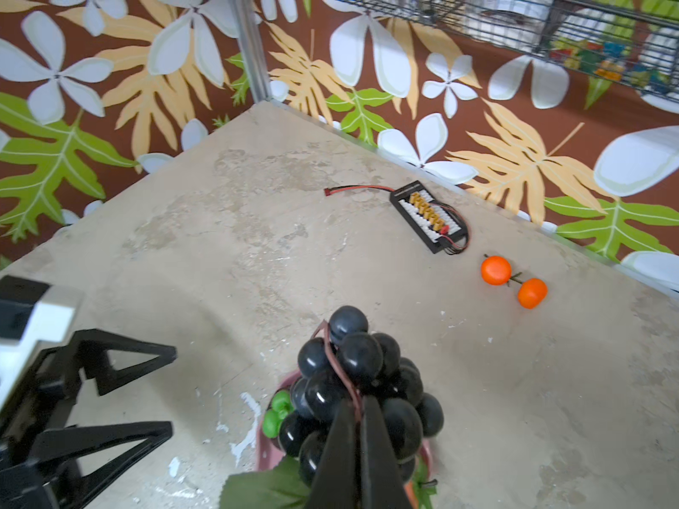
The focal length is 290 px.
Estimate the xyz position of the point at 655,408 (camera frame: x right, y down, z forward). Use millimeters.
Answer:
(399, 181, 341)

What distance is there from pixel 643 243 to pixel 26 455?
743 mm

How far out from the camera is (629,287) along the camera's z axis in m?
0.429

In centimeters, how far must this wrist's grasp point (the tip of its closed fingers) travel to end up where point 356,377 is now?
1.2

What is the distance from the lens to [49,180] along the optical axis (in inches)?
20.81

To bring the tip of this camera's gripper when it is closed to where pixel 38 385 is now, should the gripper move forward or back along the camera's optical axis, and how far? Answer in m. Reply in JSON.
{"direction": "forward", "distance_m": 0.139}

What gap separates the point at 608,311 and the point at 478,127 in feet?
1.108

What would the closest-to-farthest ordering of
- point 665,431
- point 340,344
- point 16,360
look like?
point 340,344 → point 16,360 → point 665,431

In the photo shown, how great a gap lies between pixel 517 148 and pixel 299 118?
1.574 ft

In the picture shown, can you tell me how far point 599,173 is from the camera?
0.414 metres

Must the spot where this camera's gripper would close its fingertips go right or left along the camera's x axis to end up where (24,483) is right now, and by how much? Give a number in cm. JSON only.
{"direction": "left", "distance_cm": 20.1}

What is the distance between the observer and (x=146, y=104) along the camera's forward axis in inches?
23.44

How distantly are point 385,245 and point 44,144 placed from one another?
59.6 centimetres

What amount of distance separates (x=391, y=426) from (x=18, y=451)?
0.263m

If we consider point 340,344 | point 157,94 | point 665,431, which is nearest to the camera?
point 340,344

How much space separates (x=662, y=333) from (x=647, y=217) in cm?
15.9

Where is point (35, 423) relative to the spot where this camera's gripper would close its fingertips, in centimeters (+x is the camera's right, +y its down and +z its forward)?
(-22.9, 6.6, 12.6)

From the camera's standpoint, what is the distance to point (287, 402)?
303 mm

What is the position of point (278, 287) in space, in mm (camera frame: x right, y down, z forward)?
(-95, 49, 456)

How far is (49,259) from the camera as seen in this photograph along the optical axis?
0.505 metres

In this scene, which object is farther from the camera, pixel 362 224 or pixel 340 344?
pixel 362 224

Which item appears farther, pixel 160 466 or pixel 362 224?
pixel 362 224

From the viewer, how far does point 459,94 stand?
1.548 feet

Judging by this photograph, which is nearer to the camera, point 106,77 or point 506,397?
point 506,397

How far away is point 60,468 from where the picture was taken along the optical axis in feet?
0.656

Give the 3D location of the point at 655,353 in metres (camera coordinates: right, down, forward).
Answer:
(0.439, 0.128, 0.376)

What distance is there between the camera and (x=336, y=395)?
0.093 metres
